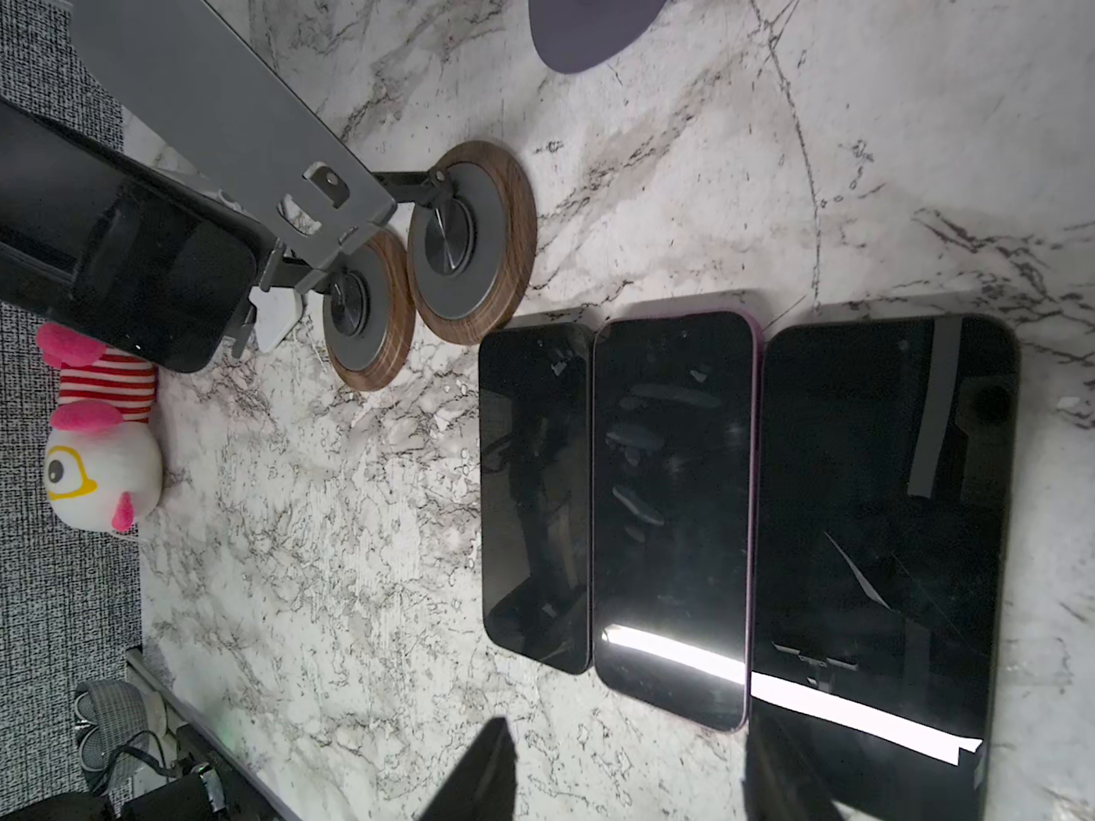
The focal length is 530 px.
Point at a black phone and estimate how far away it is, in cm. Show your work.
Location: (534, 363)
Opposite edges: (533, 658), (535, 326)
Size in the image = sqrt((535 - 533)^2 + (658 - 326)^2) = 332 px
Physical size ≈ 14.4 cm
Distance from the camera = focal length * physical size / size in the image = 530 * 14.4 / 332 = 23.0 cm
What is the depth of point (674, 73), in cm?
20.3
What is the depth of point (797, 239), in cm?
17.9
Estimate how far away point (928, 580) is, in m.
0.15
